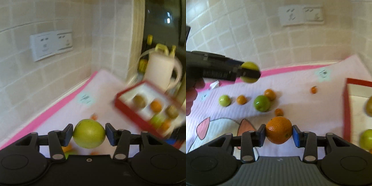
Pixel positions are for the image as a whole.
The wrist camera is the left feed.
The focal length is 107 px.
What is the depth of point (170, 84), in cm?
46.2
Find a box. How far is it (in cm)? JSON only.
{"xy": [131, 114], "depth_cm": 34.8}
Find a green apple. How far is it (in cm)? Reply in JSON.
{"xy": [89, 133], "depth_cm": 12.7}
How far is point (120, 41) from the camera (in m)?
0.39
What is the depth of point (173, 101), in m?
0.37
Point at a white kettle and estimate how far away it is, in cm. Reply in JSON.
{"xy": [160, 71], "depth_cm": 42.8}
